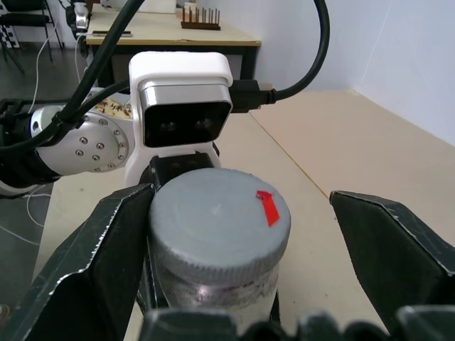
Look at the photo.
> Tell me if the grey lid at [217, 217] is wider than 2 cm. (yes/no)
yes
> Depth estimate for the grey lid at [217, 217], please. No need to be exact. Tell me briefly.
Looking through the camera, the grey lid at [217, 217] is about 3 in away.
